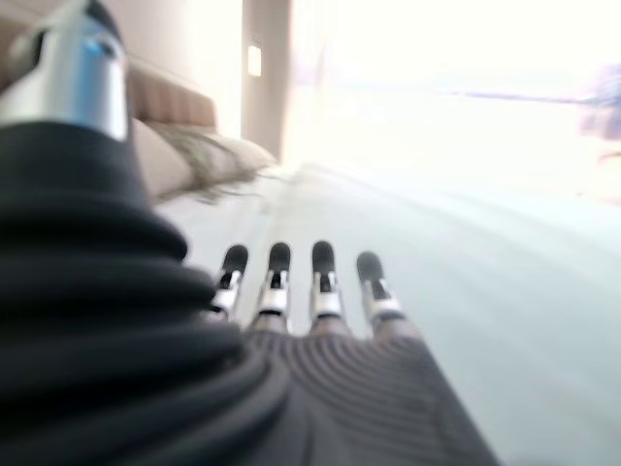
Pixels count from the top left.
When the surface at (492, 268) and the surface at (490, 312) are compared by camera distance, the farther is the surface at (492, 268).
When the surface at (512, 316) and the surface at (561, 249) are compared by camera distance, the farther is the surface at (561, 249).
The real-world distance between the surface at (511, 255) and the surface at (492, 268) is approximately 0.040 m.
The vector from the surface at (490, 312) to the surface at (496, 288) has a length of 0.037 m.
